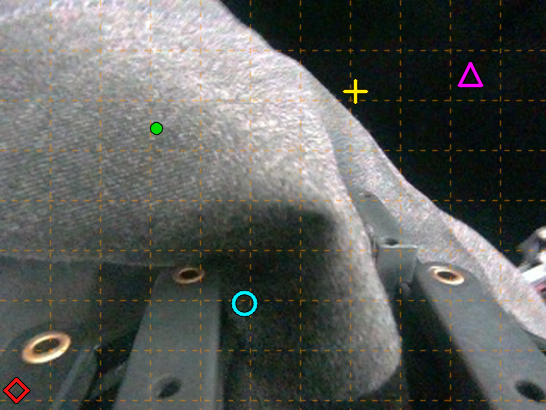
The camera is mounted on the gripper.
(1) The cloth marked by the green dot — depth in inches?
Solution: ~2.7 inches
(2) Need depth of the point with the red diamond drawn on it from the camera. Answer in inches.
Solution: ~2.0 inches
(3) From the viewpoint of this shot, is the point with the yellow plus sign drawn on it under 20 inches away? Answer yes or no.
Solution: no
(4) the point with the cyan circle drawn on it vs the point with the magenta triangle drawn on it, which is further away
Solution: the point with the magenta triangle drawn on it
